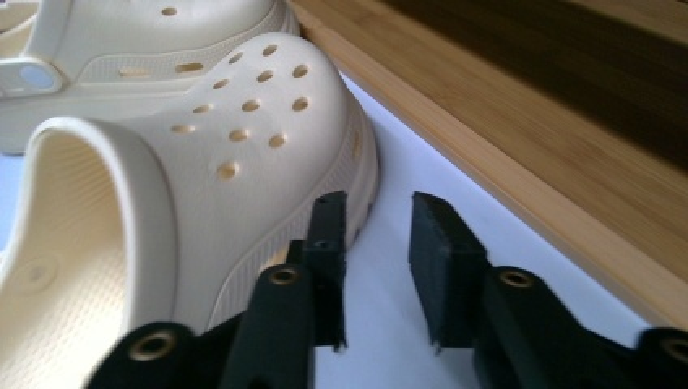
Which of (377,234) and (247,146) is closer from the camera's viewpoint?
(247,146)

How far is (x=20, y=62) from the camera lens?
0.712 feet

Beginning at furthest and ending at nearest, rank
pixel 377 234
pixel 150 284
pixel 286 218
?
pixel 377 234, pixel 286 218, pixel 150 284

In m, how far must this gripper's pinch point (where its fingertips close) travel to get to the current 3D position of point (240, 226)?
0.049

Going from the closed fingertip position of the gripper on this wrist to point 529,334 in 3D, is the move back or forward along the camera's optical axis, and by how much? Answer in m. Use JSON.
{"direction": "back", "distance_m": 0.058}

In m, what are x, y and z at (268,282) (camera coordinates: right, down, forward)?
(-0.014, 0.017, 0.068)

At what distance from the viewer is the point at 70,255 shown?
5.66 inches

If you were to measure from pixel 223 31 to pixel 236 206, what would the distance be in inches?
6.29

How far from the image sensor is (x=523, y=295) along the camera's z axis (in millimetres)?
64

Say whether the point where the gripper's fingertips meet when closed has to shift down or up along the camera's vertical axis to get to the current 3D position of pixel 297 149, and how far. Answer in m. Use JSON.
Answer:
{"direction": "up", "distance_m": 0.025}

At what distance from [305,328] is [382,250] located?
127 mm

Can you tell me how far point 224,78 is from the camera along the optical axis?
0.172m

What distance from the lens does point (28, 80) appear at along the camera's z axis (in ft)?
0.743

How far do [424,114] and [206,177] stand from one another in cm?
14.2

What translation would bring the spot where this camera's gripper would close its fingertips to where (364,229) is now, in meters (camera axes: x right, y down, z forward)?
(0.002, 0.012, 0.077)

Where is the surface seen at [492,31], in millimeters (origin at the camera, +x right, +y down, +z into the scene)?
(109, -119, 256)

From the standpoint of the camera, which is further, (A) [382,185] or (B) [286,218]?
(A) [382,185]

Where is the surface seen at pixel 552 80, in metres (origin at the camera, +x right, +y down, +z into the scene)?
(0.131, -0.072, 0.220)

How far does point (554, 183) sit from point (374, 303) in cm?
11.0

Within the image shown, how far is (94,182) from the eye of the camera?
0.140 m

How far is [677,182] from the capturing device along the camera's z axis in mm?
169

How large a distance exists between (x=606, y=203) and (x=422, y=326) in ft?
0.353

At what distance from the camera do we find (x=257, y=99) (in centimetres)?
16.0

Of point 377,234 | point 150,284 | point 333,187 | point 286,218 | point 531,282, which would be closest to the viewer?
point 531,282

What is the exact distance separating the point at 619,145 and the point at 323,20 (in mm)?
234

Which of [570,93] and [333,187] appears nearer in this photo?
[333,187]

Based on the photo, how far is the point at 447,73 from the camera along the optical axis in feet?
0.784
